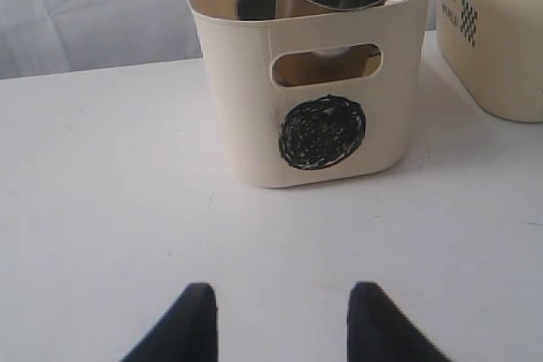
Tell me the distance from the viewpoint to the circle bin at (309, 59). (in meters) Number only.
0.459
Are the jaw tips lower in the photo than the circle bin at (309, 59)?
yes
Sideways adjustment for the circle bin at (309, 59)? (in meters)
right: 0.027
